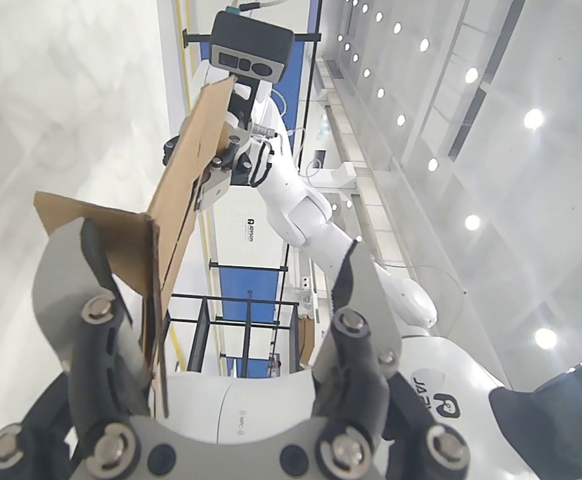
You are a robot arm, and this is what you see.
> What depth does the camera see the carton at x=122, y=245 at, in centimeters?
Close to 11.6 centimeters.
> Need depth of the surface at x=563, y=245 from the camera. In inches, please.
About 148.8 inches from the camera.
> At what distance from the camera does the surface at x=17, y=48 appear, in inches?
That's 7.9 inches.
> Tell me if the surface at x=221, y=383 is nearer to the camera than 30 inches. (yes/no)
yes
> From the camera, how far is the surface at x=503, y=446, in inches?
It's about 16.8 inches away.
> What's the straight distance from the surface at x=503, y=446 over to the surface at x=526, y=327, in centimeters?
About 454.7 centimeters apart.
